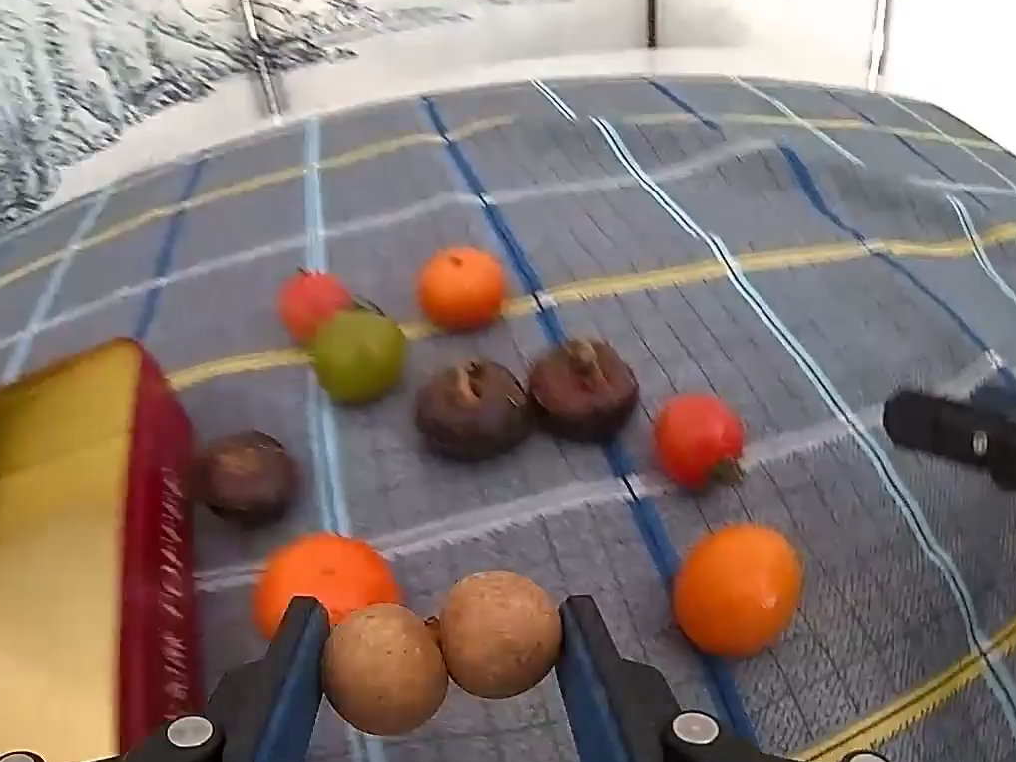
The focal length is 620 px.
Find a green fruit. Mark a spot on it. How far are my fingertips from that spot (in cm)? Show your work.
Where the fingertips would meet: at (441, 615), depth ~ 13.1 cm
Green fruit: at (360, 352), depth ~ 22.8 cm
Ahead = object depth - fingertip depth = 22.8 - 13.1 = 9.7 cm
Right of the fingertips ~ -3.1 cm
Down from the fingertips ~ -7.4 cm
Distance = sqrt(ahead**2 + right**2 + down**2) = sqrt(9.7**2 + (-3.1)**2 + (-7.4)**2) = 12.6 cm
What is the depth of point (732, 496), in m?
0.196
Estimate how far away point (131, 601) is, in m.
0.148
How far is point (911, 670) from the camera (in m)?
0.143
